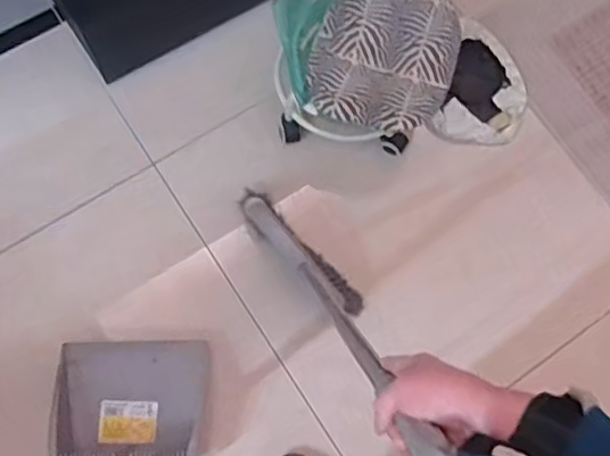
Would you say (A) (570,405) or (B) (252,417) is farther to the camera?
(B) (252,417)

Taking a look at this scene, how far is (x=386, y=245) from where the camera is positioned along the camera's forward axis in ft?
4.971

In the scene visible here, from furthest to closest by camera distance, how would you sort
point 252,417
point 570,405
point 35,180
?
1. point 35,180
2. point 252,417
3. point 570,405

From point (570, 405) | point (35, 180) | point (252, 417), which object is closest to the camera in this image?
point (570, 405)

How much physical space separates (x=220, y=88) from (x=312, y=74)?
0.857 feet

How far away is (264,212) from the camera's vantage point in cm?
131.3

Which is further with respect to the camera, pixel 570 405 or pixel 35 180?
pixel 35 180

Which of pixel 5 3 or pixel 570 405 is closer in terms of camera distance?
pixel 570 405

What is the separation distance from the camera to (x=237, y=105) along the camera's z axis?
145.4 centimetres

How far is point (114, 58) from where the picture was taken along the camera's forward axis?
151.6cm

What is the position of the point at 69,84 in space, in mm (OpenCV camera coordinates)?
(-558, -341, 1536)

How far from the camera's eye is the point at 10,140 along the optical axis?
1553 millimetres

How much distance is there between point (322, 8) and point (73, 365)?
882mm

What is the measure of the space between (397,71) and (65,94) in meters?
0.792

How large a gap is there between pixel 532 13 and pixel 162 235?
107.8 centimetres

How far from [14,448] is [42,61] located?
2.929 feet

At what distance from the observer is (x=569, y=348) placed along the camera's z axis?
4.723 feet

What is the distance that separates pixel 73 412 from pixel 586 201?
3.994ft

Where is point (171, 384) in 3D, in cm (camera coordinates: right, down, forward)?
(-26.9, 31.6, 131.4)

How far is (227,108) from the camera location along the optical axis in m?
1.457

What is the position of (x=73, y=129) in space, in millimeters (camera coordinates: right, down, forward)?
(-550, -236, 1540)

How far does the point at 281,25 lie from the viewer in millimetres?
1222

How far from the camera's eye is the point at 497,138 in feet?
4.968
